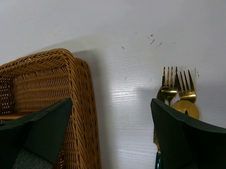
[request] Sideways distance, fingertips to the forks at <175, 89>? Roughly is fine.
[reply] Just about 0.10 m to the right.
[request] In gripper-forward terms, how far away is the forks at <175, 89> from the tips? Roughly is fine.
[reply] The forks at <175, 89>: 0.05 m.
